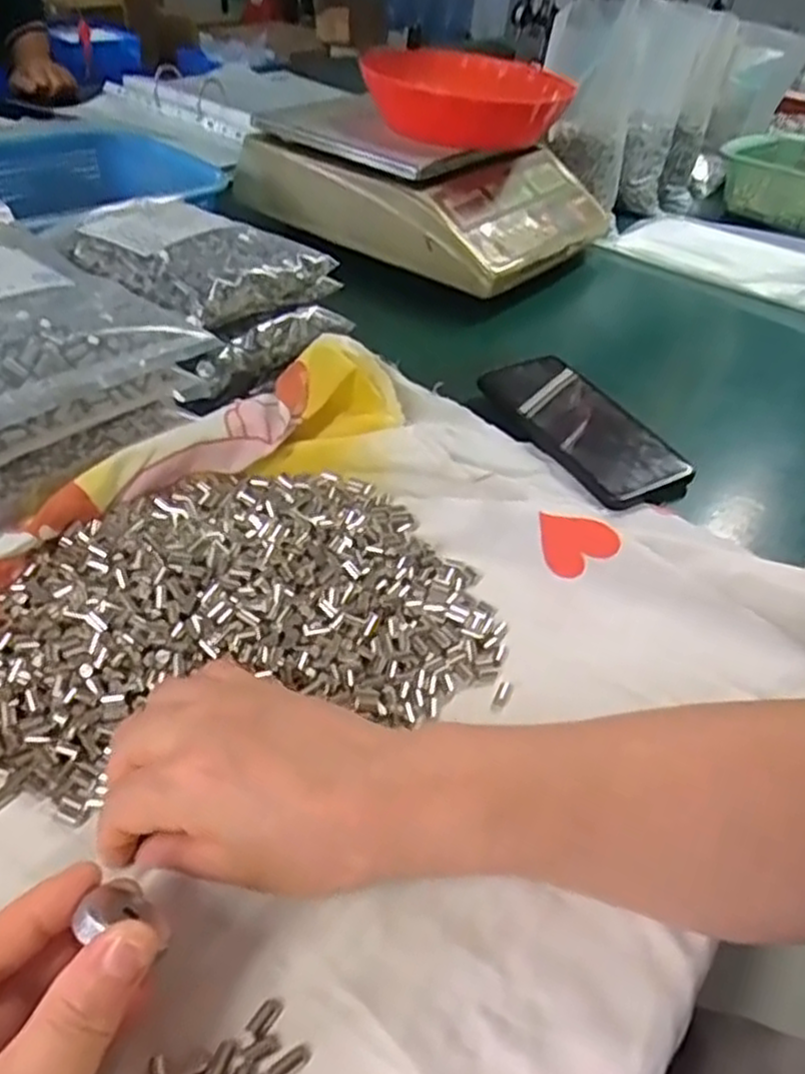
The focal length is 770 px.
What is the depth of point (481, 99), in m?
0.717
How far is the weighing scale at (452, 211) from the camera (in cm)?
83.0
